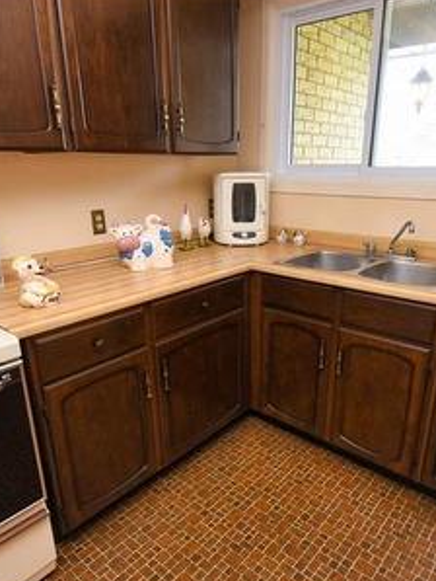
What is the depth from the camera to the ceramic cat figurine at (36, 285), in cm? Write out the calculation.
Edges: (29, 255), (40, 307)
Physical span across the view ≈ 16.7 cm
Span in pixels = sqrt((40 - 29)^2 + (307 - 255)^2) = 53 px
Focal length ≈ 430 px
Depth = focal length * physical span / span in pixels = 430 * 16.7 / 53 = 135.5 cm
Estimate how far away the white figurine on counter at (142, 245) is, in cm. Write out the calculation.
Edges: (112, 237), (174, 237)
Physical span across the view ≈ 25.7 cm
Span in pixels = 174 - 112 = 62 px
Depth = focal length * physical span / span in pixels = 430 * 25.7 / 62 = 178.2 cm
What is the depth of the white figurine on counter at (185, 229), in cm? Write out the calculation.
Edges: (184, 204), (186, 249)
Physical span across the view ≈ 22.5 cm
Span in pixels = sqrt((186 - 184)^2 + (249 - 204)^2) = 45 px
Depth = focal length * physical span / span in pixels = 430 * 22.5 / 45 = 215.0 cm
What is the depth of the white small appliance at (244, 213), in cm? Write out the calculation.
Edges: (240, 172), (240, 246)
Physical span across the view ≈ 38.6 cm
Span in pixels = 246 - 172 = 74 px
Depth = focal length * physical span / span in pixels = 430 * 38.6 / 74 = 224.3 cm
